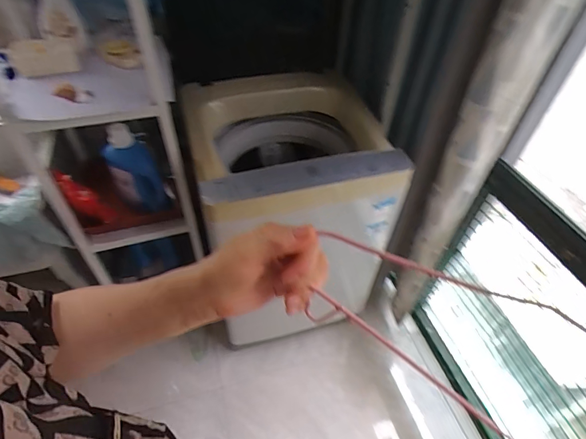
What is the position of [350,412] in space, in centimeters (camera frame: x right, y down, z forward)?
(20.7, 69.8, 131.4)

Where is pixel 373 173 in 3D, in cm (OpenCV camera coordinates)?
(20.1, -11.4, 90.6)

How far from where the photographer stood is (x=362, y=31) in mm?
1171

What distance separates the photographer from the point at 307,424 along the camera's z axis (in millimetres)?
1289

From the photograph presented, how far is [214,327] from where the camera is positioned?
139.9 centimetres

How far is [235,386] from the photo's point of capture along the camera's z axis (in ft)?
4.439

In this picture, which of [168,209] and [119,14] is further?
[168,209]

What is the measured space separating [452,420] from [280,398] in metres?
0.602

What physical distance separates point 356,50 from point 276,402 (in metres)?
1.261

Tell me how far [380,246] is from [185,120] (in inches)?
28.31

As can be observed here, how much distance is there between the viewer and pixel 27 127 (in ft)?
2.621

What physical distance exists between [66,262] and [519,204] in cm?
127.1

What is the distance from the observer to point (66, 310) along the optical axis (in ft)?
1.218

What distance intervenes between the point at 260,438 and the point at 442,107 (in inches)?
47.76

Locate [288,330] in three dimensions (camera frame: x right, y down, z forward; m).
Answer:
(-0.018, 0.412, 1.350)

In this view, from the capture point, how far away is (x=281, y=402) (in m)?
1.333

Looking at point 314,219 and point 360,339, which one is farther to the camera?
point 360,339

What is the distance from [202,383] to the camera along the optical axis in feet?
4.387

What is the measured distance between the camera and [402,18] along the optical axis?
948 millimetres

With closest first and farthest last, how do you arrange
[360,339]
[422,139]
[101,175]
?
[422,139] < [101,175] < [360,339]

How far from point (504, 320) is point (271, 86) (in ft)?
3.207

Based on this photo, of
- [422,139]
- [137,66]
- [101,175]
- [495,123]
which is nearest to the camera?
[495,123]

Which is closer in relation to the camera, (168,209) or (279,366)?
(168,209)
